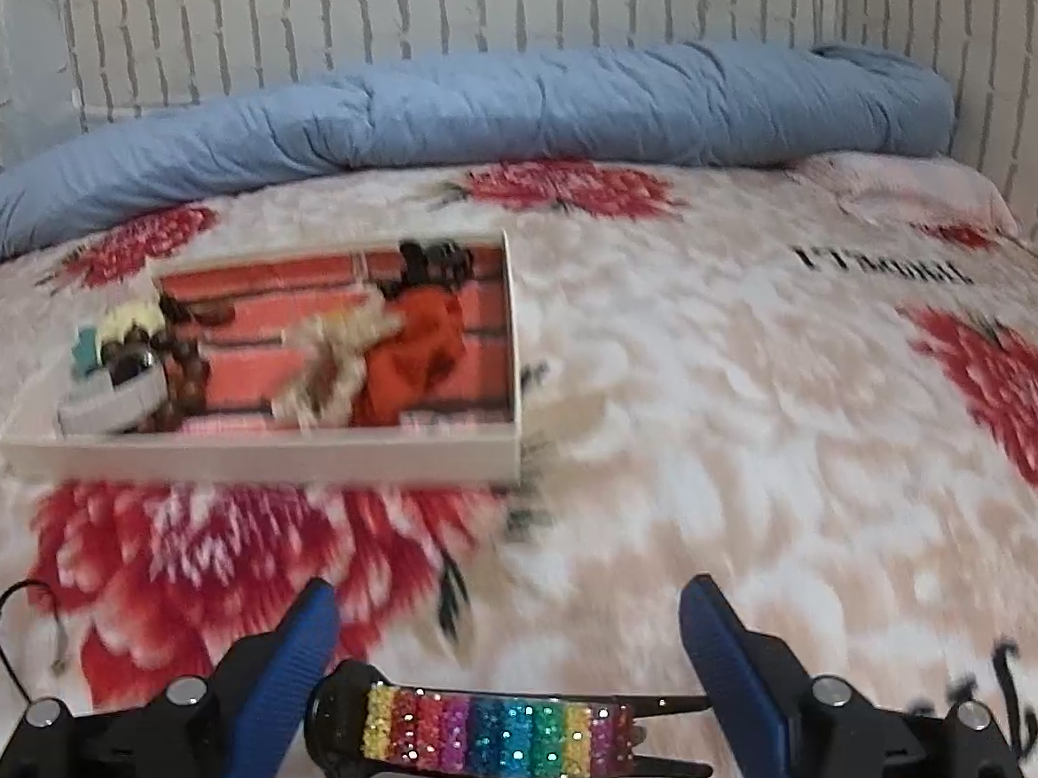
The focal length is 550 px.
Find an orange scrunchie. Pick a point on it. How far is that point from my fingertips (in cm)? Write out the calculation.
Where the fingertips would meet: pixel (511, 584), depth ≈ 12.9 cm
Orange scrunchie: pixel (423, 353), depth ≈ 26.6 cm
Ahead = object depth − fingertip depth = 26.6 − 12.9 = 13.7 cm
Right of the fingertips ≈ -4.2 cm
Down from the fingertips ≈ -7.6 cm
Total distance = √(ahead² + right² + down²) = √(13.7² + (-4.2)² + (-7.6)²) = 16.2 cm
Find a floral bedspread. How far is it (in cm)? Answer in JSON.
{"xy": [931, 465], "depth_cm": 24.4}
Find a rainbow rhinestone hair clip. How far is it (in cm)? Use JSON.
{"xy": [364, 726], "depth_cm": 9.4}
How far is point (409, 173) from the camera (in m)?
0.680
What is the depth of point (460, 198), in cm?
58.0
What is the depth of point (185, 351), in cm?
30.6
